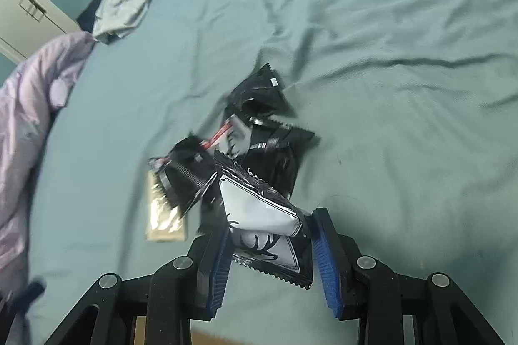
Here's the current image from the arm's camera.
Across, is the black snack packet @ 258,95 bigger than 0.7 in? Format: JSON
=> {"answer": true}
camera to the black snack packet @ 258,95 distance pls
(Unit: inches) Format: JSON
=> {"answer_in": 9.0}
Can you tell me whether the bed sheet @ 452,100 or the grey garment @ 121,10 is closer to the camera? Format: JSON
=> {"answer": "bed sheet"}
